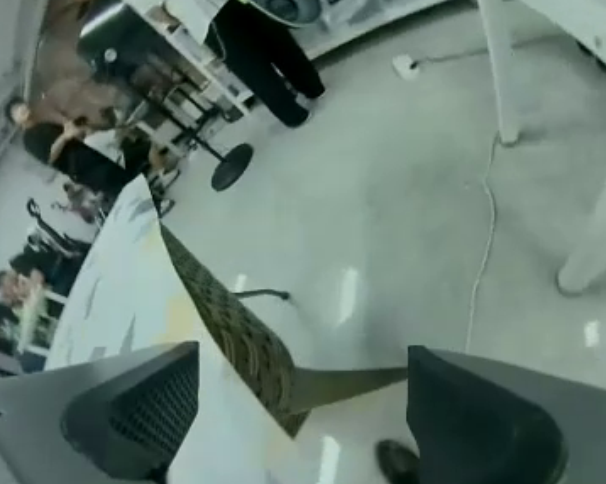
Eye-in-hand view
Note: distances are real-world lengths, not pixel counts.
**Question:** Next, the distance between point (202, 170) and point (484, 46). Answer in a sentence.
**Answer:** Point (484, 46) lies at a distance from point (202, 170) of about 2234 millimeters.

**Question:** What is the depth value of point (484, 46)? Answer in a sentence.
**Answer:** Measured from the camera, point (484, 46) is 881 millimeters away.

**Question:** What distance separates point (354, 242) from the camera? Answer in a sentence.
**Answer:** Point (354, 242) appears at a camera distance of 903 millimeters.

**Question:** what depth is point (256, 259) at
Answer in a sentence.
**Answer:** The camera is separated from point (256, 259) by 1185 millimeters.

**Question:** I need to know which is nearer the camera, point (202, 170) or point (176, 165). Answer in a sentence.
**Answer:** In this photo, of point (202, 170) and point (176, 165), the one closer to the camera is point (202, 170).

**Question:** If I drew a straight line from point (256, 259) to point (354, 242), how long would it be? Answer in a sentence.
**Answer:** The estimated distance from point (354, 242) to point (256, 259) is 497 millimeters.

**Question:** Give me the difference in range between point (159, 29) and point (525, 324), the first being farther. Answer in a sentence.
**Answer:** Seen from the camera, point (159, 29) lies further off than point (525, 324) by about 928 millimeters.

